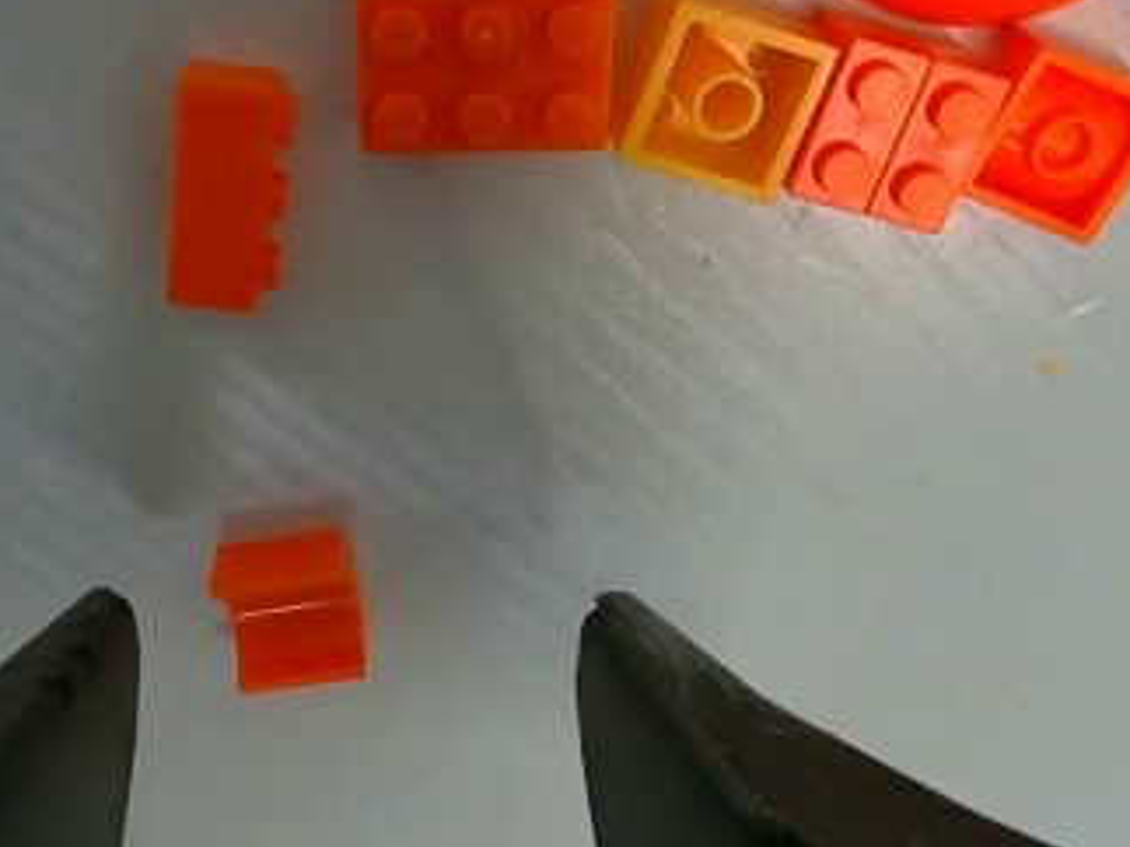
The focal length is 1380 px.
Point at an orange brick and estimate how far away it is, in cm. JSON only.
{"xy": [470, 61], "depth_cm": 12.9}
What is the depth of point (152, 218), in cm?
14.5
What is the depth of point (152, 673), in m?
0.176
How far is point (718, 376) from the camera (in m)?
0.154
